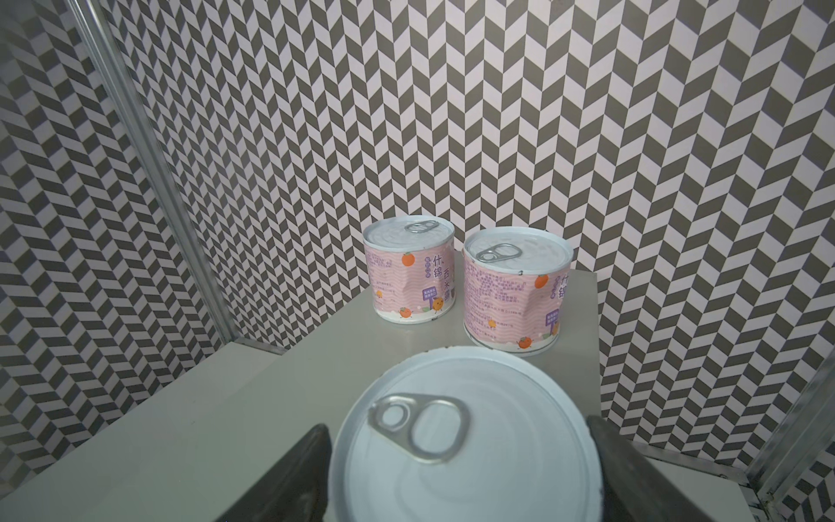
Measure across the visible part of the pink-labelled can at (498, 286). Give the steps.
Actual size: about 6.4 cm
Edges: (464, 280), (563, 298)
Size in pixels = sqrt((563 - 464)^2 + (298 - 280)^2) = 101 px
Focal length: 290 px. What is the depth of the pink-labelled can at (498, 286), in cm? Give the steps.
Depth = focal length * actual size / size in pixels = 290 * 6.4 / 101 = 18.4 cm
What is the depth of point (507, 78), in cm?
37.2
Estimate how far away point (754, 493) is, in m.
0.460
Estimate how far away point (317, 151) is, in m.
0.510
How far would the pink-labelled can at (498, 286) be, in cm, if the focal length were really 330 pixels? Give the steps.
Depth = focal length * actual size / size in pixels = 330 * 6.4 / 101 = 20.9 cm
